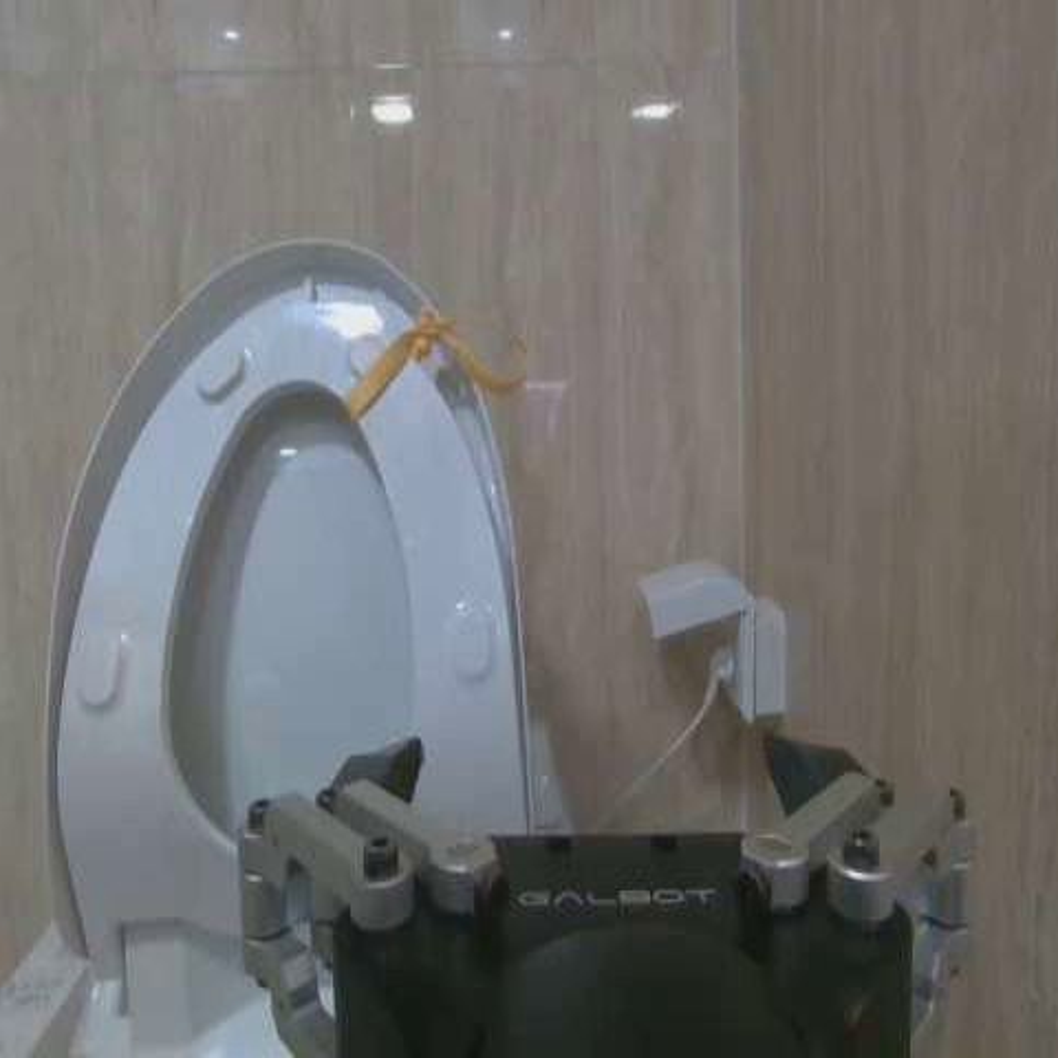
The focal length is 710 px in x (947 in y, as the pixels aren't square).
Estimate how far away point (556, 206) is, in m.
0.903
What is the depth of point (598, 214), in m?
0.908
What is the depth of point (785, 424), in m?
0.800
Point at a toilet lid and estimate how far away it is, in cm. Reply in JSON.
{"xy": [285, 574], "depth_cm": 63.4}
